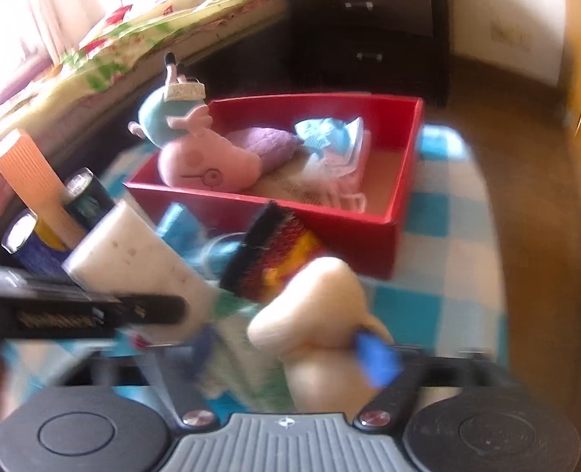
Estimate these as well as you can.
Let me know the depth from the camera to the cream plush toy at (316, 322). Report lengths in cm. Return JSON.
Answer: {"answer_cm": 11.2}
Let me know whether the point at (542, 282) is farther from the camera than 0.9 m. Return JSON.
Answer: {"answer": false}
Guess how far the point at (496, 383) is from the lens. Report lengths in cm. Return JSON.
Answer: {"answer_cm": 6.2}
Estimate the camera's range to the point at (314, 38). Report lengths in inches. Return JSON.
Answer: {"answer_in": 35.7}
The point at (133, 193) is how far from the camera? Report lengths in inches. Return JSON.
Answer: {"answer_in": 11.7}
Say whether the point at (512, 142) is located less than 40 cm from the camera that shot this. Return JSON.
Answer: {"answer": false}
